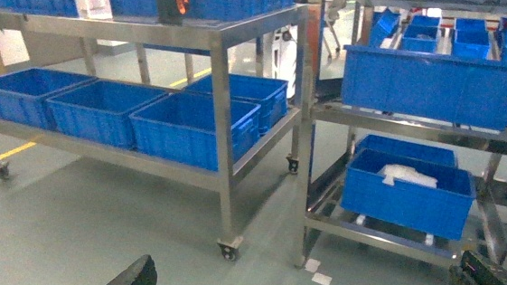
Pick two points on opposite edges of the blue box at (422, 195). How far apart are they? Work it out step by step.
True size ≈ 40.2 cm
Endpoints: (347, 174), (469, 208)
Size in pixels = √((469 - 347)² + (208 - 174)²) = 127 px
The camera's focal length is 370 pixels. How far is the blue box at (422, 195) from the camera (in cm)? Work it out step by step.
Distance = focal length · true size / size in pixels = 370 · 40.2 / 127 = 117.1 cm
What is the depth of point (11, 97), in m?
1.61
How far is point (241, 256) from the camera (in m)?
1.50
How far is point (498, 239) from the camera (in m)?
1.24
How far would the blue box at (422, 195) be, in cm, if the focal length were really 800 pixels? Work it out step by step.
Distance = focal length · true size / size in pixels = 800 · 40.2 / 127 = 253.2 cm
